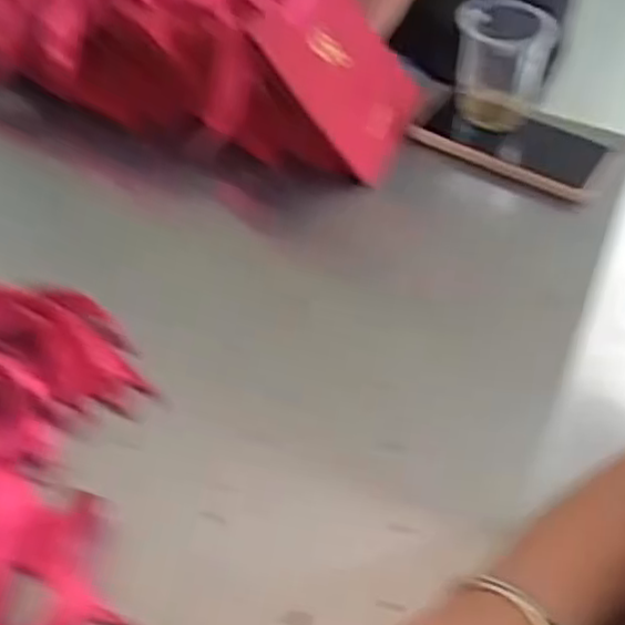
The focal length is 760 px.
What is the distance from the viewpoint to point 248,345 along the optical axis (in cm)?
74.0

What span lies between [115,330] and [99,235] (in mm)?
207

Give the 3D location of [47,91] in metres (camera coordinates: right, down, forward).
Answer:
(-0.212, -0.174, 0.697)

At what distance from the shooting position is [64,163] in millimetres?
708

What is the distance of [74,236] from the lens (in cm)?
70.6

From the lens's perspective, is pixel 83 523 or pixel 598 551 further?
pixel 83 523

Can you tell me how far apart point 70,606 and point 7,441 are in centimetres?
10.6

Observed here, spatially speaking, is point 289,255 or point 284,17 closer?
point 284,17

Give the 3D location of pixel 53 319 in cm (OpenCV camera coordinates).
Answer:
(-15.8, 0.8, 50.1)

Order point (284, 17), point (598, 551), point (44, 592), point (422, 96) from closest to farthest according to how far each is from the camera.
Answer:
point (598, 551), point (44, 592), point (284, 17), point (422, 96)

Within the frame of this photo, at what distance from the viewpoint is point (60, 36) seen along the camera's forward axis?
2.185 feet

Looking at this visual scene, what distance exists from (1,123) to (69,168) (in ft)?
0.229

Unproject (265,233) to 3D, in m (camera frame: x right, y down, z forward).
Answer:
(-0.038, -0.066, 0.706)

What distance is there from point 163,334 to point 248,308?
83 mm

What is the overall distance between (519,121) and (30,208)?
0.426 meters

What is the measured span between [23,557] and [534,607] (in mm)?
261

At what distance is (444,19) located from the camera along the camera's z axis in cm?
99.9

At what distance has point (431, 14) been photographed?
98.4 cm

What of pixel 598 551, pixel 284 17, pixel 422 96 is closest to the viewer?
pixel 598 551

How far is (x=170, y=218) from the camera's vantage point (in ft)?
2.327

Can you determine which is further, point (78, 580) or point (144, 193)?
point (144, 193)

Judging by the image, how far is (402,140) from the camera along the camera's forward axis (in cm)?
66.8

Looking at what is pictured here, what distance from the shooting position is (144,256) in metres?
0.712
